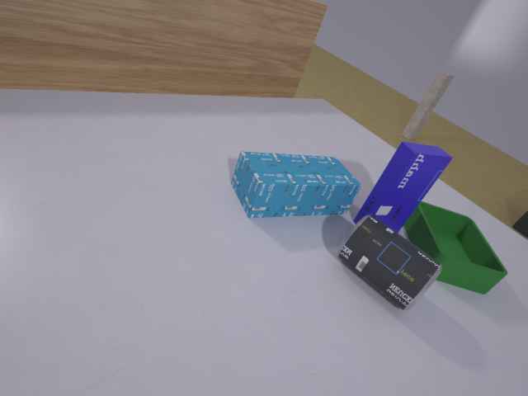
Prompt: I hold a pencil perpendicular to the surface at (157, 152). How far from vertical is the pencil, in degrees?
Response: 0

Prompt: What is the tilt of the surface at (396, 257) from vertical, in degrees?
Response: 49

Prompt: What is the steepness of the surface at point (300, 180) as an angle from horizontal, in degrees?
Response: 1

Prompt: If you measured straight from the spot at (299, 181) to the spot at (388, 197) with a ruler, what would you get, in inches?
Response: 5

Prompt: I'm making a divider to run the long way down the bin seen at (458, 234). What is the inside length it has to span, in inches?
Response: 5

